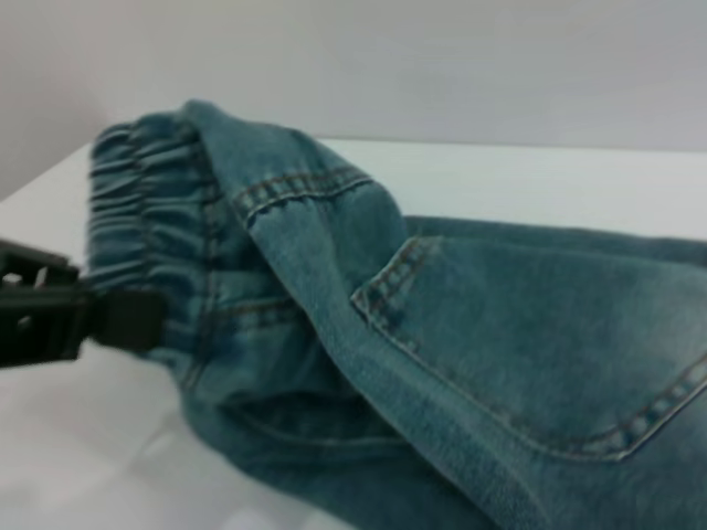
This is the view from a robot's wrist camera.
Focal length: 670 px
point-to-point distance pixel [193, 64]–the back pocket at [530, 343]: 379 mm
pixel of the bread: No bread visible
